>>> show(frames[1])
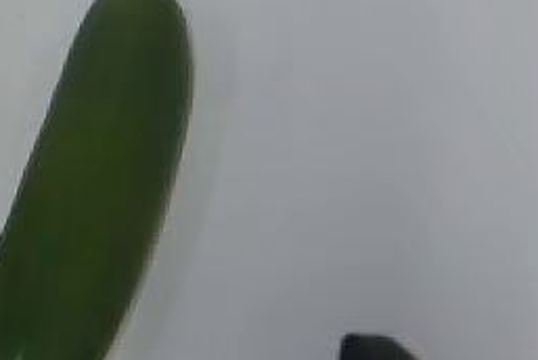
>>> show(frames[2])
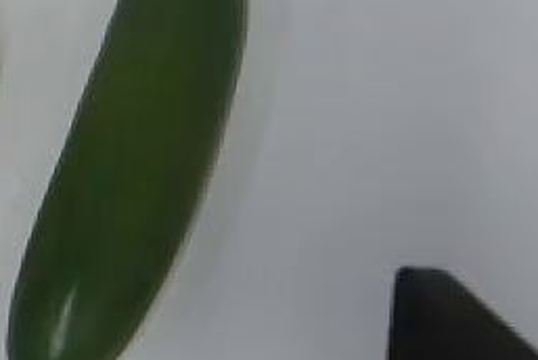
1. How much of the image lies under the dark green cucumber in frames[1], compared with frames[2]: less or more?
Less.
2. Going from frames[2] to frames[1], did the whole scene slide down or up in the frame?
Down.
